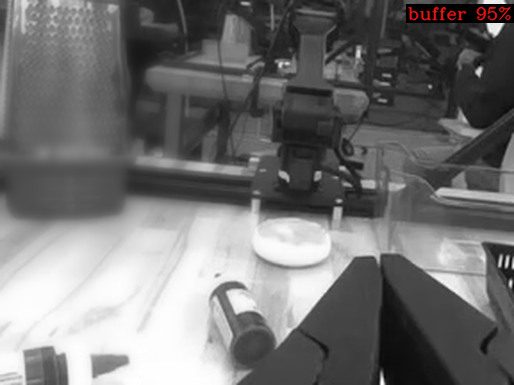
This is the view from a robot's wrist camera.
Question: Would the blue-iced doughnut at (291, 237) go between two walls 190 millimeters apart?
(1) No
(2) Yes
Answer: 2

